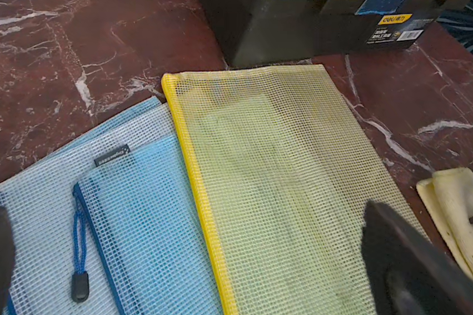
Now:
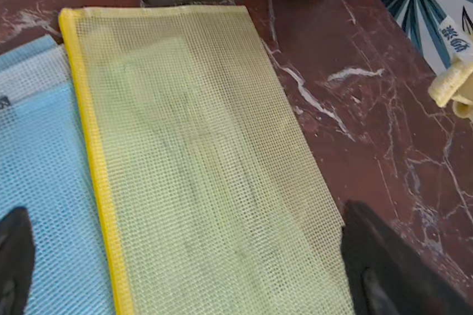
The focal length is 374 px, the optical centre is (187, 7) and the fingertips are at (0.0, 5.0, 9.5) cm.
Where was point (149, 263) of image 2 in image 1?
[254, 293]
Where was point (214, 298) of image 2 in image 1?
out of view
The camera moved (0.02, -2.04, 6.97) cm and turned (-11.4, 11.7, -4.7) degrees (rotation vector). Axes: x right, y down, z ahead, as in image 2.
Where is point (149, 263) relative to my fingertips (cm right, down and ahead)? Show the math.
Same point in image 1: (254, 293)
Lens distortion: small
With the camera's turn undone = (254, 293) rotated by (11.4, -11.7, 4.7) degrees = (156, 189)
Disparity in y = 189 - 263 = -74 px
Pixels from centre = 189 - 7 = 182 px
Depth = (focal length * move down - pixels from centre * move ahead) / disparity = (374 * (-2.04) - 182 * 6.97) / (-74) = (-762.96 - 1268.54) / (-74) = -2031.5 / (-74) = 27.5 cm
Right of the camera ≈ -2.8 cm
Down from the camera ≈ 17.7 cm
From the fingertips = (right, down, depth) - fingertips = (-2.8, 17.7, 27.5) - (0.0, 5.0, 9.5) = (-2.8, 12.7, 18.0) cm
Between the fingers? no
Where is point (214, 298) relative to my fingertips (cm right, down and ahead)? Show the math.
Same point in image 1: out of view, so can't triangulate
Depth ≈ 27.9 cm
Right of the camera ≈ 2.0 cm
Down from the camera ≈ 20.4 cm
From the fingertips = (right, down, depth) - fingertips = (2.0, 20.4, 27.9) - (0.0, 5.0, 9.5) = (2.0, 15.4, 18.4) cm
Between the fingers? no
